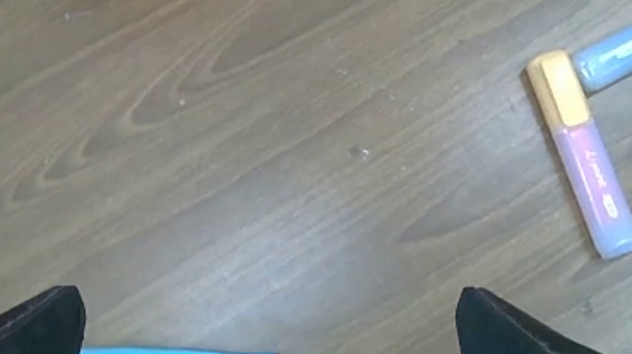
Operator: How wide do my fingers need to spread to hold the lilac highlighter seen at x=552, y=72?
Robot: Around 0.022m across.
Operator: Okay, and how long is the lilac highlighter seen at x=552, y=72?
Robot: 0.115m end to end.
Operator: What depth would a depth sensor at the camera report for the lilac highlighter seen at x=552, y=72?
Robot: It's 0.365m away.
